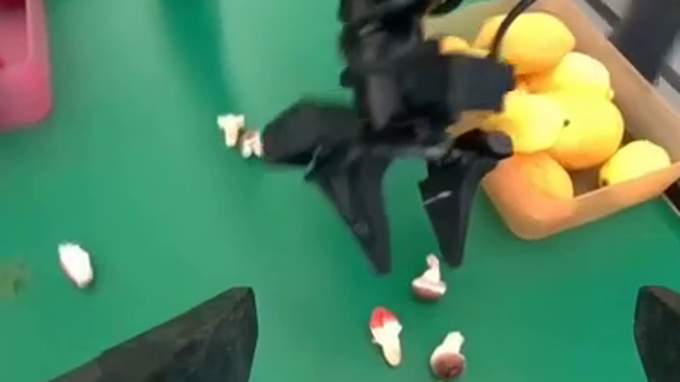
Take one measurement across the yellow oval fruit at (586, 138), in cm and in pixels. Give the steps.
Physical span ≈ 6.2 cm
Edge pixels: (584, 167), (591, 97)
Apparent span = √((591 - 584)² + (167 - 97)²) = 70 px
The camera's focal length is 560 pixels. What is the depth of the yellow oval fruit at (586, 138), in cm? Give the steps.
Depth = focal length · physical span / apparent span = 560 · 6.2 / 70 = 49.6 cm
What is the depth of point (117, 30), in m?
0.611
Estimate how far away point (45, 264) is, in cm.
44.1
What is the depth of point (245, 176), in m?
0.509
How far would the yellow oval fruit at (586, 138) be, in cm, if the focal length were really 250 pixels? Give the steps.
Depth = focal length · physical span / apparent span = 250 · 6.2 / 70 = 22.1 cm
